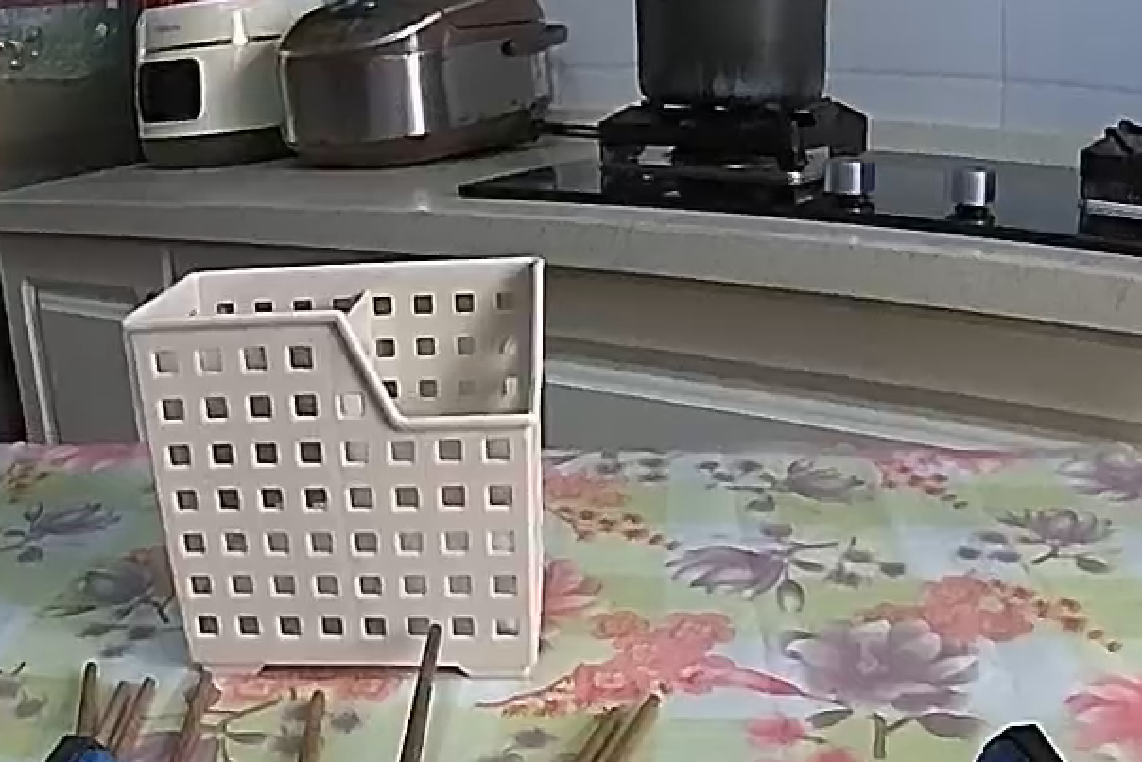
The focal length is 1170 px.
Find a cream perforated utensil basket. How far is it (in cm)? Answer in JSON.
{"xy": [339, 418], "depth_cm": 41.0}
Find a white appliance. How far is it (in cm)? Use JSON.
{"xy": [214, 51], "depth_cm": 138.9}
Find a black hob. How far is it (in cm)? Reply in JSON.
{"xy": [917, 205], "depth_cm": 88.5}
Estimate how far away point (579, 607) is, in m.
0.502
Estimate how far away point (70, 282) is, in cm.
133.0
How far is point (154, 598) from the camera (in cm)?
51.8
